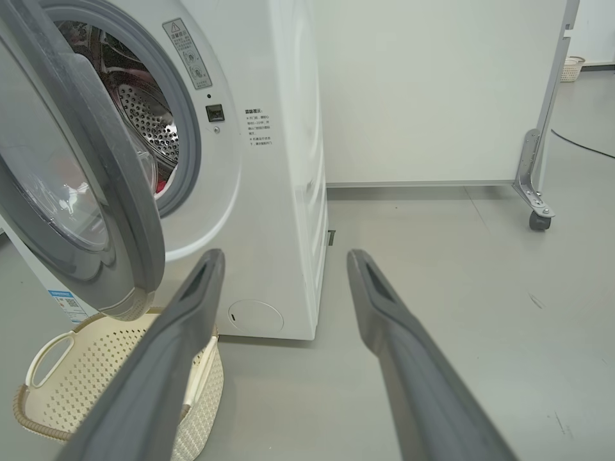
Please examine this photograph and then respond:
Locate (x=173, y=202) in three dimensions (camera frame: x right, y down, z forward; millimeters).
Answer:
(-212, -46, 485)

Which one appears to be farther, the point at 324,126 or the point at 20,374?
the point at 324,126

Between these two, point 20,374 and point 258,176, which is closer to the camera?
point 258,176

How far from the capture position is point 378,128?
3.101ft

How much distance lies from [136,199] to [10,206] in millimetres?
401

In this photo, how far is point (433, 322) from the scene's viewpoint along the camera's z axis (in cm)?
64.2

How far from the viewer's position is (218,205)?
47.8cm

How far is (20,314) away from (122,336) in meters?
0.48

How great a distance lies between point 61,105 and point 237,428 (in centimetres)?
50.0

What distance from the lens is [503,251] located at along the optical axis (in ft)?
2.69

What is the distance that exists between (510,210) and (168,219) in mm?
948

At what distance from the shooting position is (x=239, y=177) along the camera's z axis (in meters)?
0.43

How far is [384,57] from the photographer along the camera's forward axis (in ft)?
2.79

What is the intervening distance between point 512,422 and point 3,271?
1.46 meters

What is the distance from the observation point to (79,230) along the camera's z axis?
453 mm

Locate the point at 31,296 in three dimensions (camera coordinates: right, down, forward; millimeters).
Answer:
(-819, 193, 827)

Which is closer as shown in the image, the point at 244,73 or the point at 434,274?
the point at 244,73

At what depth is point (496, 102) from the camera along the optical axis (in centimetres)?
88.0

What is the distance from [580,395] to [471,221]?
1.764 ft

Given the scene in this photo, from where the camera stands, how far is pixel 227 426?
19.11 inches

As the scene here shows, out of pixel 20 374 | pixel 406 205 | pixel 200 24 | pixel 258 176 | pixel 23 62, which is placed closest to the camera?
pixel 23 62

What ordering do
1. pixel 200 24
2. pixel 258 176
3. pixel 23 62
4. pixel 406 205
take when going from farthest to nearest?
pixel 406 205, pixel 258 176, pixel 200 24, pixel 23 62

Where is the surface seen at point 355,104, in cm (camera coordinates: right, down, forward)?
(12.9, -34.6, 91.7)
